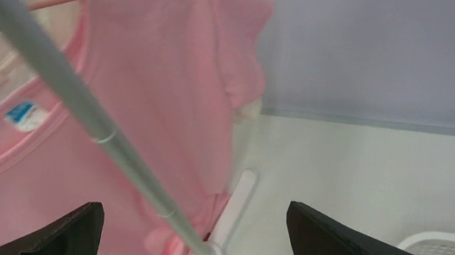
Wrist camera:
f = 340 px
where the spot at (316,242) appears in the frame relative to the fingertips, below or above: below
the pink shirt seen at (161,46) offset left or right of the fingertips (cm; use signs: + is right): -3
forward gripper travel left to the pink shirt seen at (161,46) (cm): 20
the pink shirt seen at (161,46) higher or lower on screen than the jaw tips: higher
